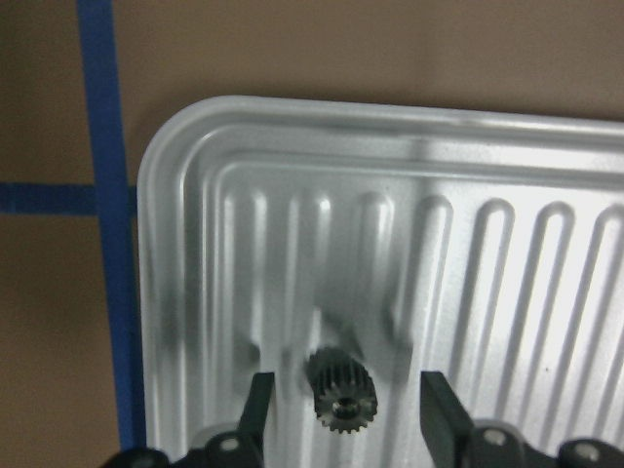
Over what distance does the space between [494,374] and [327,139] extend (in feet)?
0.35

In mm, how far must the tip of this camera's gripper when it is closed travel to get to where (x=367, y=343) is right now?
20

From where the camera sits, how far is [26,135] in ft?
0.45

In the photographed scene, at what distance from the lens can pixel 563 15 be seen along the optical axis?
136 millimetres

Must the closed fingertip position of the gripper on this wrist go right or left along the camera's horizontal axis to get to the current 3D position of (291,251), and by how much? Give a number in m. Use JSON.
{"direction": "left", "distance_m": 0.019}

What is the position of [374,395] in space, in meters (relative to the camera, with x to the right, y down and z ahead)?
(0.021, 0.055, 0.154)

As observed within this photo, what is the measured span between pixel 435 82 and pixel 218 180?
0.241 feet

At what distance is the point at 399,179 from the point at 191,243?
0.07 metres

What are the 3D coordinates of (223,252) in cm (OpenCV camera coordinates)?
(-3.0, 0.6, 14.9)

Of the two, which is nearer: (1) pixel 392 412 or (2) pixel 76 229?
(2) pixel 76 229

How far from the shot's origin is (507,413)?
0.17 m

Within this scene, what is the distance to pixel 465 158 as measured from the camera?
14.3 centimetres

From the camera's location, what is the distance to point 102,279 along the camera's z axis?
153mm

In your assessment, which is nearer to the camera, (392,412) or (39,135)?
(39,135)

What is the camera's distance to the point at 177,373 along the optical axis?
160 millimetres

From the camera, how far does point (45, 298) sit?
15.4cm

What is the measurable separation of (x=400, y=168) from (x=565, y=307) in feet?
0.26

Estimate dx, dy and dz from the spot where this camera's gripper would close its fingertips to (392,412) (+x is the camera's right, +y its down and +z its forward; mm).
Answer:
(17, 9, 9)

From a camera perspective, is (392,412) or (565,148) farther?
(392,412)

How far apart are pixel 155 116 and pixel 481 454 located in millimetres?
128

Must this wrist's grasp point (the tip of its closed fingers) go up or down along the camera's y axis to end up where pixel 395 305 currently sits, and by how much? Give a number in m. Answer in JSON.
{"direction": "up", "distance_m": 0.033}

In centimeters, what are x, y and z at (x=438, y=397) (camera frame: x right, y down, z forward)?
(3.7, 4.9, 13.5)

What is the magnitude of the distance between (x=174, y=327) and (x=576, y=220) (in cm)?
14.0

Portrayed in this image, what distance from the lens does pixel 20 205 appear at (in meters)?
0.14

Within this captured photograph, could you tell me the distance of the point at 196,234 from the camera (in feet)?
0.48
